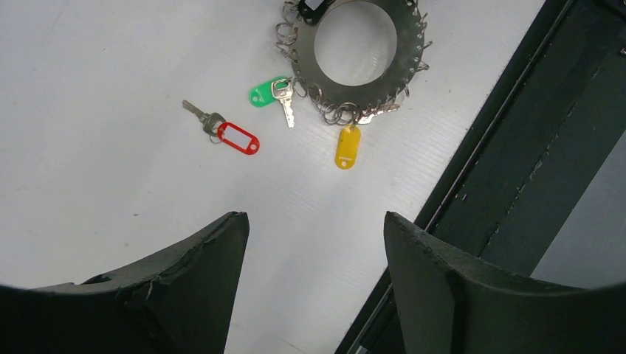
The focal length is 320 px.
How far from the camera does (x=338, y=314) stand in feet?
1.20

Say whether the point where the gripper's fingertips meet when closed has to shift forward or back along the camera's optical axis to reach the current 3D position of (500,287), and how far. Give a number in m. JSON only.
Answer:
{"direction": "back", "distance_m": 0.088}

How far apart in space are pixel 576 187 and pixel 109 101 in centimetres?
53.5

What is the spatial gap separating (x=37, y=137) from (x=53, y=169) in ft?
0.13

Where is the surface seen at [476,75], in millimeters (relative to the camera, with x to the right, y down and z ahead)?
(178, -117, 357)

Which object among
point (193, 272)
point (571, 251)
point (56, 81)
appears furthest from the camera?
point (571, 251)

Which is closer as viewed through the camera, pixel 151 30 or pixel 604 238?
pixel 151 30

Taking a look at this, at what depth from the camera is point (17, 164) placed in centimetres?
34.6

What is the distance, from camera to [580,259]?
1.220 feet

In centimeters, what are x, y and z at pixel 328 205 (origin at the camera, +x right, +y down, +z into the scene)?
(1.2, 2.9, 35.9)

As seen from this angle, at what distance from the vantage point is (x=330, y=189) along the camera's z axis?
35.8 cm

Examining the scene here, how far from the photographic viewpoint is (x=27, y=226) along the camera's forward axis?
0.35 meters

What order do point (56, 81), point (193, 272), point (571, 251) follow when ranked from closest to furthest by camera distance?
point (193, 272) → point (56, 81) → point (571, 251)

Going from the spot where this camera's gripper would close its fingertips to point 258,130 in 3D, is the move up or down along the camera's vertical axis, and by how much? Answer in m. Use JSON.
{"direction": "up", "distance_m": 0.073}

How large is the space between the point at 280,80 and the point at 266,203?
0.14 meters

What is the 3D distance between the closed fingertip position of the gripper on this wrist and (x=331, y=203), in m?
0.21

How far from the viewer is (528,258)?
36.9cm

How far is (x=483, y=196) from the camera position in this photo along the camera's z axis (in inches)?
14.39

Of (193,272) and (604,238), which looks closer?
(193,272)

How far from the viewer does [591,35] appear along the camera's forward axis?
14.11 inches

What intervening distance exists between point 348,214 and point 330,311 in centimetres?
11.3

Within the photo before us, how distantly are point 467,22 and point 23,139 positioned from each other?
1.655 feet

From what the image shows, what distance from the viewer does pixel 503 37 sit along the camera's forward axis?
35.5 cm

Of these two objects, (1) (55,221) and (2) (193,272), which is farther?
(1) (55,221)

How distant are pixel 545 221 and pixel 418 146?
0.17 meters

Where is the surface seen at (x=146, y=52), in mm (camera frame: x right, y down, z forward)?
(-185, -138, 344)

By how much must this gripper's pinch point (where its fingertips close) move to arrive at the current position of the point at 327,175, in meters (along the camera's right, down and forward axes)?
(0.013, -0.022, 0.208)
